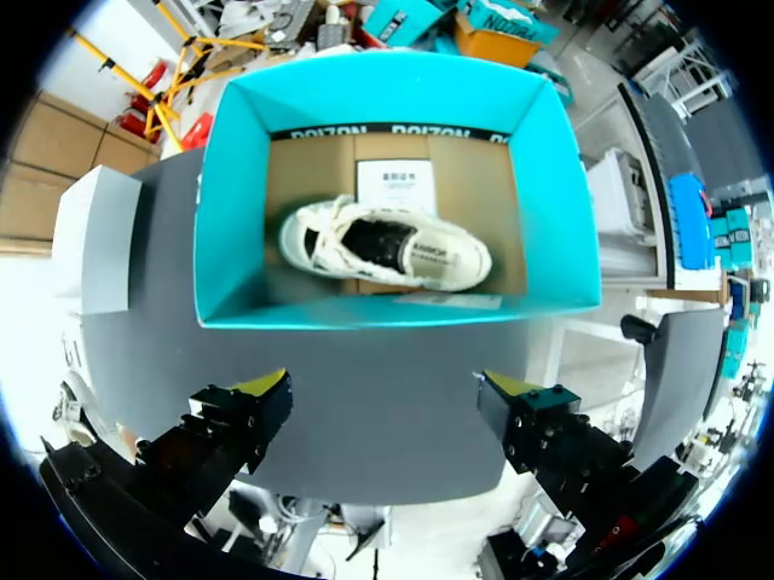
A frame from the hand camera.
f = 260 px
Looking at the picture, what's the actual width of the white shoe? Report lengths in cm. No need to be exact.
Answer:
8
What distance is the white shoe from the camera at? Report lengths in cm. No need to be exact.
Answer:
28
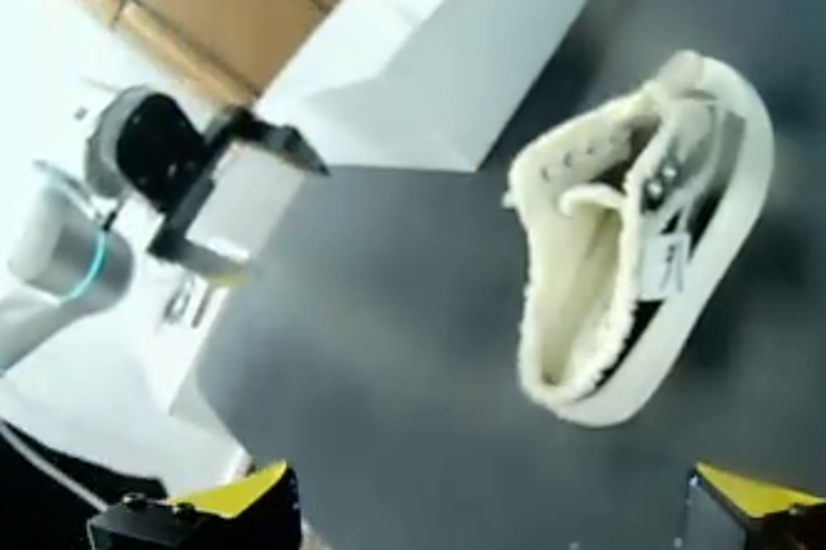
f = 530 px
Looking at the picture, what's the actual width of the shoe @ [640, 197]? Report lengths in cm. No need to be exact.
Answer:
14
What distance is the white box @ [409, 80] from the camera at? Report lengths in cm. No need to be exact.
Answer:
44
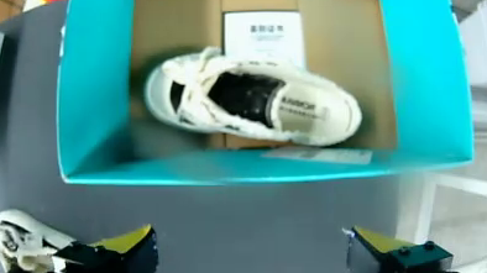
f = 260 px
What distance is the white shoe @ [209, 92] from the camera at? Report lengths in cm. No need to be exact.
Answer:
28
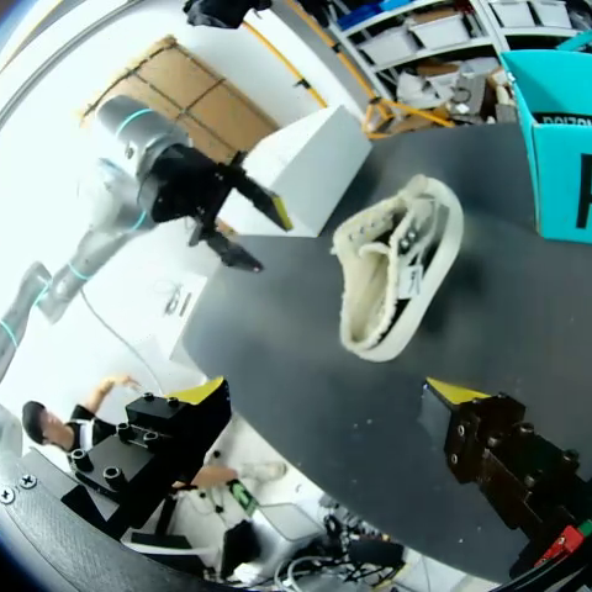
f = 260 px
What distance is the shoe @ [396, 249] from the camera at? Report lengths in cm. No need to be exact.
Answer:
25
